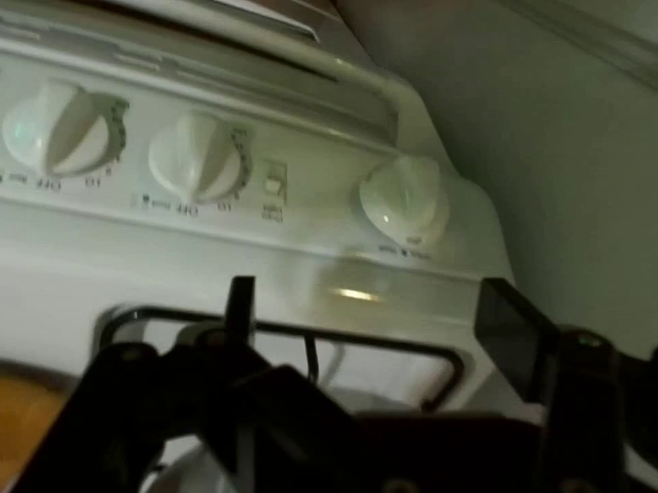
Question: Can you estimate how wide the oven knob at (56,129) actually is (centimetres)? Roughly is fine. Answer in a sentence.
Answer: From the image, the width of the oven knob at (56,129) is estimated at 5 centimetres.

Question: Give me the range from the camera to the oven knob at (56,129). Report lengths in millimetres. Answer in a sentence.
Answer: The oven knob at (56,129) appears at a camera distance of 241 millimetres.

